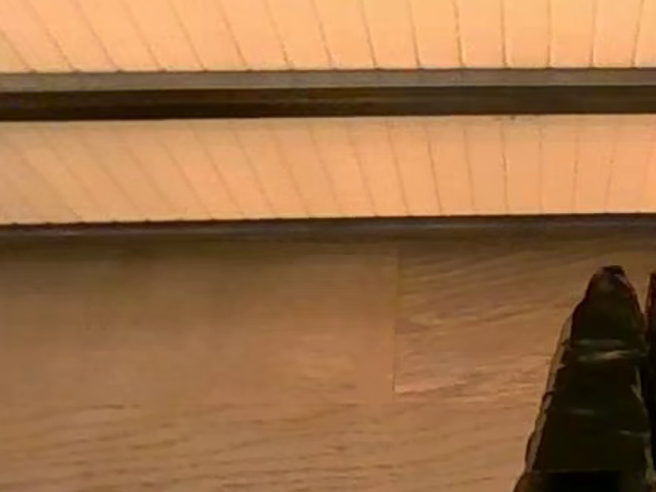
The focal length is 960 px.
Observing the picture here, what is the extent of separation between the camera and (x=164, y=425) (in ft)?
2.394

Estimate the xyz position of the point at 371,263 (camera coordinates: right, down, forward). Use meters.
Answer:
(0.035, 0.014, 0.750)

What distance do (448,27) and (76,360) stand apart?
0.420 meters

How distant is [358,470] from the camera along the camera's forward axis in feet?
2.218

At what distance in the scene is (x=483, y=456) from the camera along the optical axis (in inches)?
25.98

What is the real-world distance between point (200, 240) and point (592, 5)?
42.0cm

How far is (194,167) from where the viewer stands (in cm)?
63.6

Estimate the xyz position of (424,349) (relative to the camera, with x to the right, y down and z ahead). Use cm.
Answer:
(7.0, 7.6, 70.8)

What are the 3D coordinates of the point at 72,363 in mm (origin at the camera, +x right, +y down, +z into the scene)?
(-184, 89, 764)

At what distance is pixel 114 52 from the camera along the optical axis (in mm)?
539

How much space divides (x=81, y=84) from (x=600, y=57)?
10.64 inches

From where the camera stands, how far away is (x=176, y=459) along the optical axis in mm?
713

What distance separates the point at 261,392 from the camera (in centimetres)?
72.0

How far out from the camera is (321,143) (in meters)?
0.591

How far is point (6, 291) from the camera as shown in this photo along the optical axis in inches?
31.68

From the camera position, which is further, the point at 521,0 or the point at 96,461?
the point at 96,461

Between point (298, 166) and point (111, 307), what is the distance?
0.240 metres

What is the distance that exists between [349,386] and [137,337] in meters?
0.168

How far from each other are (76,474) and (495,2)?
458 mm

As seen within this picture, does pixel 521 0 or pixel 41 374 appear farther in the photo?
pixel 41 374
